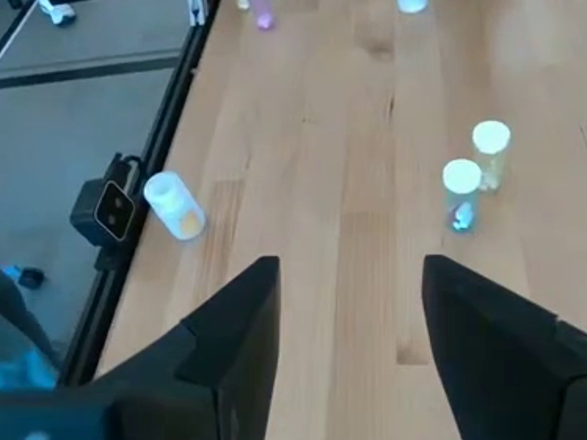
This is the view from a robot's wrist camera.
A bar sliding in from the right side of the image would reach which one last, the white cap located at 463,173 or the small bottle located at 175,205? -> the small bottle
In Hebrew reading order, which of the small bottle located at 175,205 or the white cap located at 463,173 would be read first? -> the white cap
